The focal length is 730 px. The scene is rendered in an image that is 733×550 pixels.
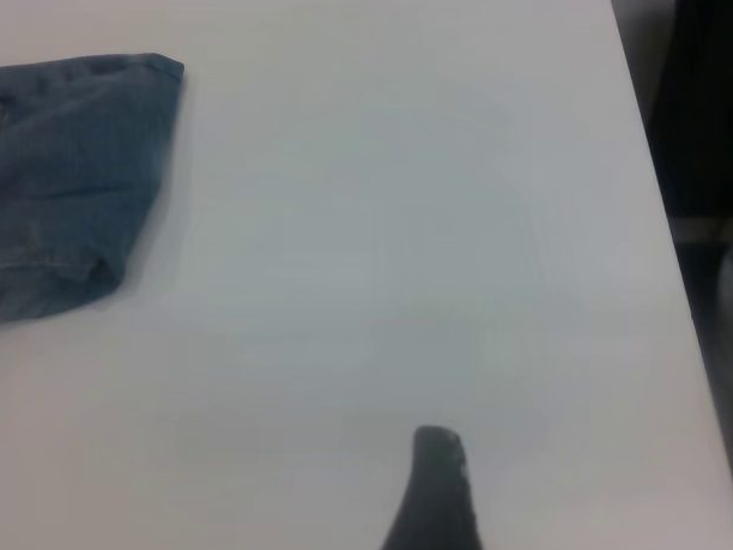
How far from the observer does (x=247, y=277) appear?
0.48 m

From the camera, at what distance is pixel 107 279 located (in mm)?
482

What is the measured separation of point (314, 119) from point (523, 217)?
0.578ft

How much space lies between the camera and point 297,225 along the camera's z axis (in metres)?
0.50

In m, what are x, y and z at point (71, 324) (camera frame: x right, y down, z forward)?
(-0.190, 0.032, 0.469)

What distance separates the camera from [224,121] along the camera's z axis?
1.826 feet

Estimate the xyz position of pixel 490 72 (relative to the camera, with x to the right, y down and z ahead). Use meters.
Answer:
(0.095, -0.155, 0.565)

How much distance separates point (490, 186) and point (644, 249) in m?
0.11

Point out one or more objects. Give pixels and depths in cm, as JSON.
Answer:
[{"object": "pants", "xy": [61, 180], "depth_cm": 52.6}]

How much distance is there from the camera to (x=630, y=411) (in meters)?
0.41

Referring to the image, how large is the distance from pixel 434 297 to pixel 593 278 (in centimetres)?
10.0

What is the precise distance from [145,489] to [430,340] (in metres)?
0.19

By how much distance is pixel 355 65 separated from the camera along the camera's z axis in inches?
22.84

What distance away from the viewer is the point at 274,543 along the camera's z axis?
1.275 feet

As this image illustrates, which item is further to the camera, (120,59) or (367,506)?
(120,59)

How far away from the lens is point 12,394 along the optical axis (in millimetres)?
445
